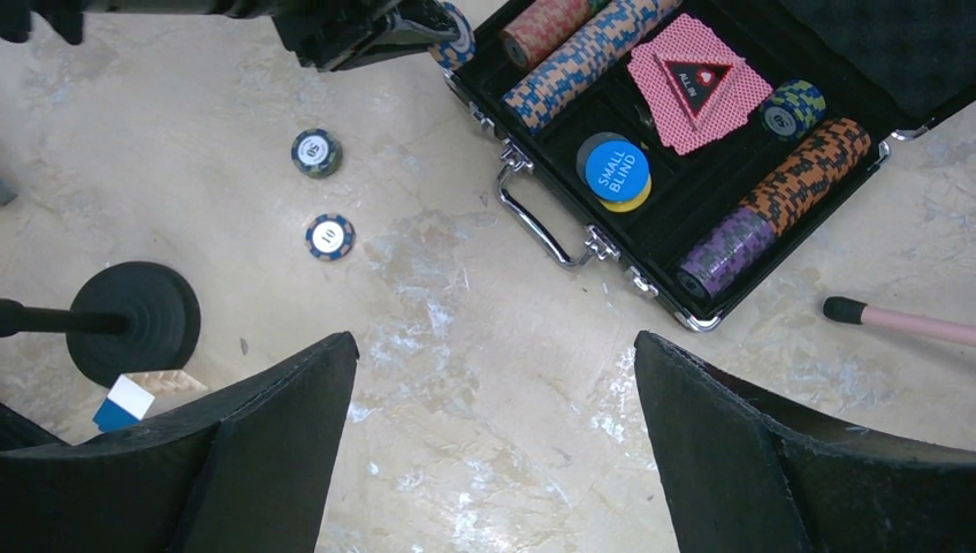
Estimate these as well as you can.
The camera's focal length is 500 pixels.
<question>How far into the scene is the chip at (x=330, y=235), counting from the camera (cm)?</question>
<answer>42.1 centimeters</answer>
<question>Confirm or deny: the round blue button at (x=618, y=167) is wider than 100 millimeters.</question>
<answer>no</answer>
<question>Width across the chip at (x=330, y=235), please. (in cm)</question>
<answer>4.2 centimeters</answer>
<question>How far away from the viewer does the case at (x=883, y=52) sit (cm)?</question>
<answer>36.1 centimeters</answer>
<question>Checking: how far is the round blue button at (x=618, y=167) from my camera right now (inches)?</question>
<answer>15.6 inches</answer>
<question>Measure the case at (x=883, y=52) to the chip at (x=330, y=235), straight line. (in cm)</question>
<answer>44.5 centimeters</answer>
